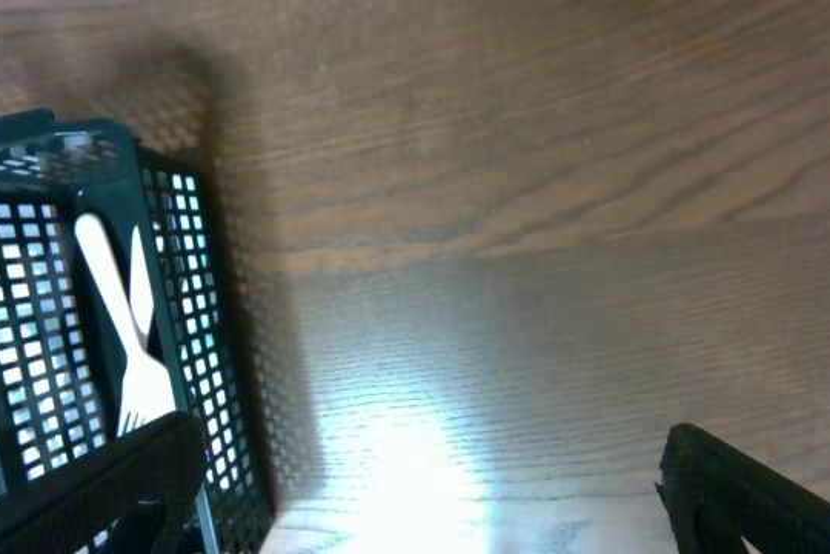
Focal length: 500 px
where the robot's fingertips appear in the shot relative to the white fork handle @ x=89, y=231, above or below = below
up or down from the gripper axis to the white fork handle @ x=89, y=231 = down
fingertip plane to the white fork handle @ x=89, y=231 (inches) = 9.7
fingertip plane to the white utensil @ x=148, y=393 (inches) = 7.9
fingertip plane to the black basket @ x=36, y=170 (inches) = 8.6
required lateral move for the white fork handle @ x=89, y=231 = left
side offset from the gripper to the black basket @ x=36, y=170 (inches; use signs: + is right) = -9.2
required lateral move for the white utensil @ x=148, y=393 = left
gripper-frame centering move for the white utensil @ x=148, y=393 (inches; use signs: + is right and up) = (-7.6, -5.6)
